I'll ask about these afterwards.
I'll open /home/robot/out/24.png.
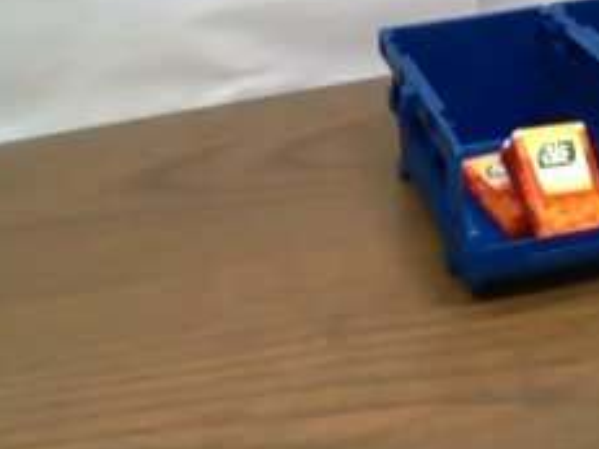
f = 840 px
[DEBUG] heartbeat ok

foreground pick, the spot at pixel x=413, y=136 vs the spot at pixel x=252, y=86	The spot at pixel x=413, y=136.
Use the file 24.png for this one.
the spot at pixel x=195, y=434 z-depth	343 millimetres.
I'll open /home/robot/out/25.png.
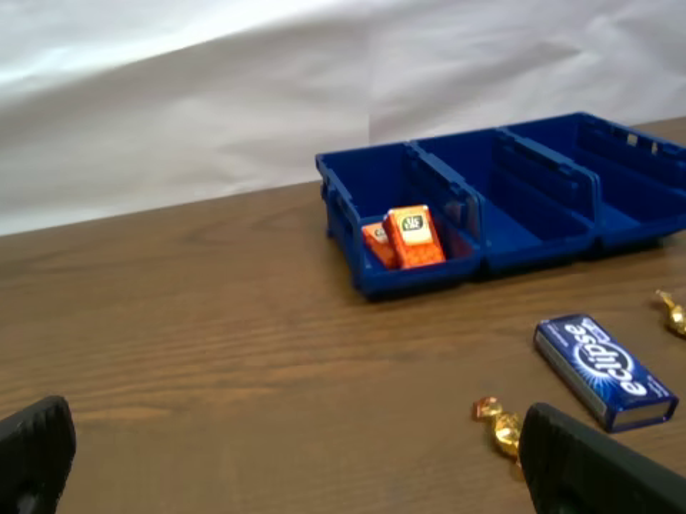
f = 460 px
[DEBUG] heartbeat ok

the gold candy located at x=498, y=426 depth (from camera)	280 millimetres.
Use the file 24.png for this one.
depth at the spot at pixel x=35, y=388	381 millimetres.
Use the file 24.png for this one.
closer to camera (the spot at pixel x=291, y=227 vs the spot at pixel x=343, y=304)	The spot at pixel x=343, y=304.
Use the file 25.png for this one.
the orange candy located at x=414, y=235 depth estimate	402 millimetres.
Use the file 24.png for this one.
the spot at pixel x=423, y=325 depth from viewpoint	381 millimetres.
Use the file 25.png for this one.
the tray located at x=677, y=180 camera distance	432 millimetres.
